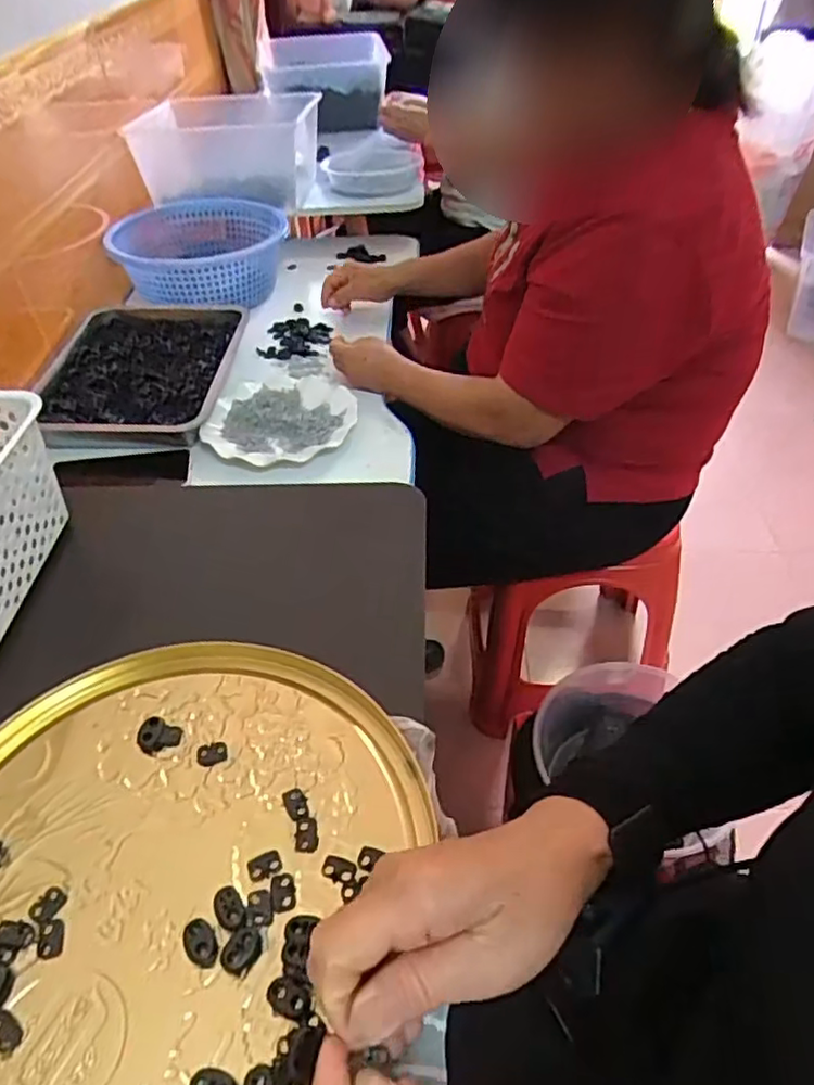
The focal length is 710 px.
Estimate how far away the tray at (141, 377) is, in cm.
95.5
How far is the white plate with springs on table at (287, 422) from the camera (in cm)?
88.5
